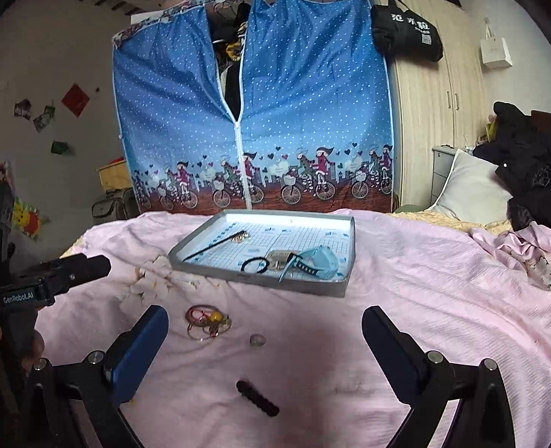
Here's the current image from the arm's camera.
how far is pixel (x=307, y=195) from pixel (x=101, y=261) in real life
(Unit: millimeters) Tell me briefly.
The actual distance between pixel (x=101, y=261) and pixel (x=307, y=195) is close to 1063mm.

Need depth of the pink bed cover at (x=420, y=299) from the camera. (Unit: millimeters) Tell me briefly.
The distance from the camera to the pink bed cover at (x=420, y=299) is 283mm.

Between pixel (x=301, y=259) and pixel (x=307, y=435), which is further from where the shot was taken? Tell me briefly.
Of pixel (x=307, y=435) and pixel (x=301, y=259), the camera is farther from pixel (x=301, y=259).

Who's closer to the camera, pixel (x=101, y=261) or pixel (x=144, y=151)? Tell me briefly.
The nearer to the camera, of pixel (x=101, y=261) and pixel (x=144, y=151), is pixel (x=101, y=261).

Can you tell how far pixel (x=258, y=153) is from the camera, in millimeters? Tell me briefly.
Looking through the camera, pixel (x=258, y=153) is about 1089mm away.

